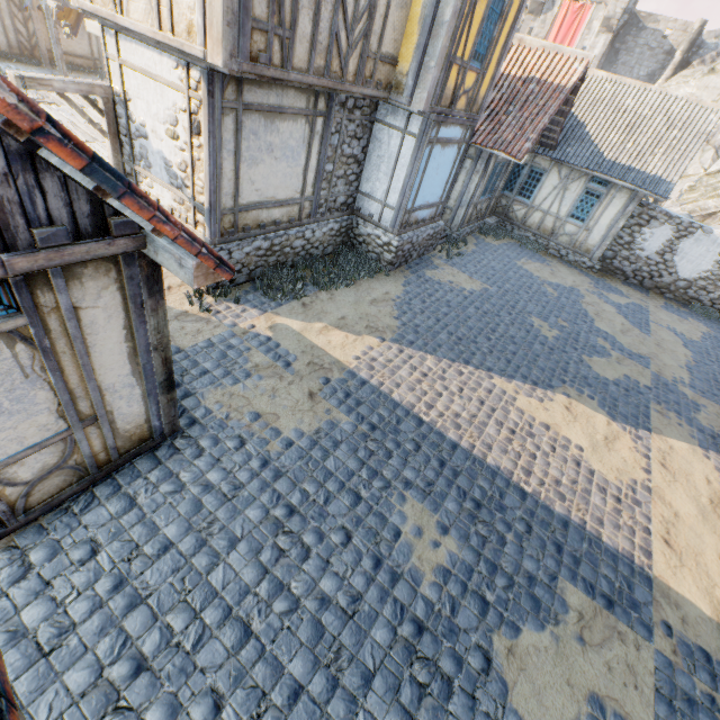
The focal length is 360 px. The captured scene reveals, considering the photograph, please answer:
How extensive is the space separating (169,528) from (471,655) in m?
3.73

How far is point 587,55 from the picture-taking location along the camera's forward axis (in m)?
11.4

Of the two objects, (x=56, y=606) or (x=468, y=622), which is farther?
(x=468, y=622)

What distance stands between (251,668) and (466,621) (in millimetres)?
2439

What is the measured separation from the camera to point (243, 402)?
585 centimetres

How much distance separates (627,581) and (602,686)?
1.61m

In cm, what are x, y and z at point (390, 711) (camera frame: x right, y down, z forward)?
(30, 343, 351)

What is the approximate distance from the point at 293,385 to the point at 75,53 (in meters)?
26.1

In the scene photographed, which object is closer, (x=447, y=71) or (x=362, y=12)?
(x=362, y=12)

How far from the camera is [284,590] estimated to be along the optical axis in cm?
404

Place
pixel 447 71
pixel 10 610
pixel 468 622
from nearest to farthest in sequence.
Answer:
pixel 10 610
pixel 468 622
pixel 447 71

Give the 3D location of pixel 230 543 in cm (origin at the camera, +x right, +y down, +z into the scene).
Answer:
(-154, 217, 425)

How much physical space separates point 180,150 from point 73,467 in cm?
575

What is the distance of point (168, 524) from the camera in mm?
4242

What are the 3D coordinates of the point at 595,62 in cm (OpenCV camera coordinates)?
(2396, -3025, 3659)

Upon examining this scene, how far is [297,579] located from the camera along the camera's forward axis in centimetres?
415

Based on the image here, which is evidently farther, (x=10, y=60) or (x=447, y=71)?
(x=10, y=60)

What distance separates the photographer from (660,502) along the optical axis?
650 centimetres

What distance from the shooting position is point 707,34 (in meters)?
35.5

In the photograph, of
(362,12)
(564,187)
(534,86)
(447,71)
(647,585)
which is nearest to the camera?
(647,585)

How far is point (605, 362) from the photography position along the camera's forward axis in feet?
32.6

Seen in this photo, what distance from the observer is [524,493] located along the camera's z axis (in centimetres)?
589

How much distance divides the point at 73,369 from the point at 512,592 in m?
5.65
